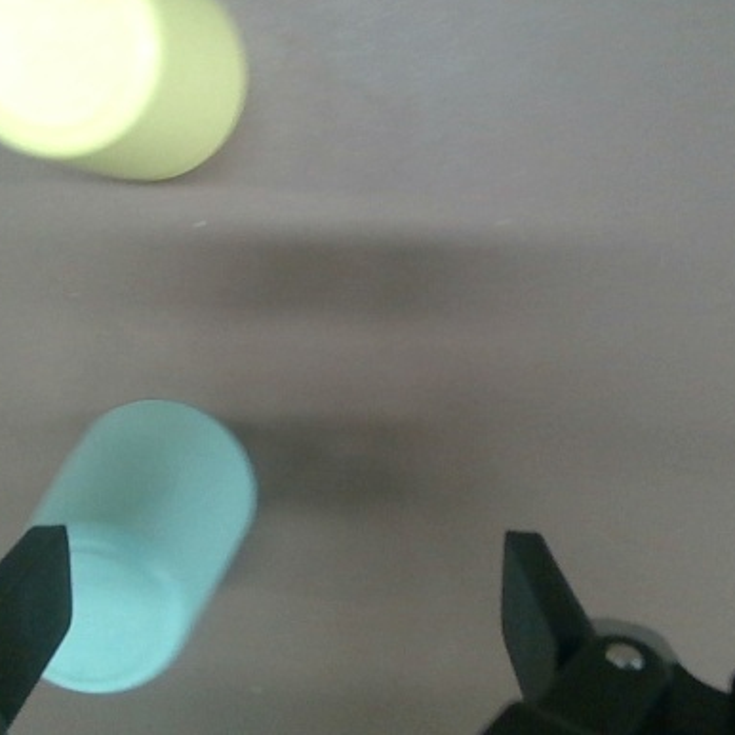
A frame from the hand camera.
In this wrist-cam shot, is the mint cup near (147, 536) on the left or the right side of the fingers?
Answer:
left
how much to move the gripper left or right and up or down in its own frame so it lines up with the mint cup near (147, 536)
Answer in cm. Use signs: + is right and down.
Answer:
[-4.6, 2.2]
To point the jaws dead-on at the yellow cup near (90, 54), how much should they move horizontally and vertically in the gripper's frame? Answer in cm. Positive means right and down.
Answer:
[-5.3, -11.4]
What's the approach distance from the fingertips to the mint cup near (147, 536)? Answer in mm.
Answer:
53
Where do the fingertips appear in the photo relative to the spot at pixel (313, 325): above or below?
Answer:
below
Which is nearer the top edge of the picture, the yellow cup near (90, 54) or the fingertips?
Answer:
the yellow cup near (90, 54)
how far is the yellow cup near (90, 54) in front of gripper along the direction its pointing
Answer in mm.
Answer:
37
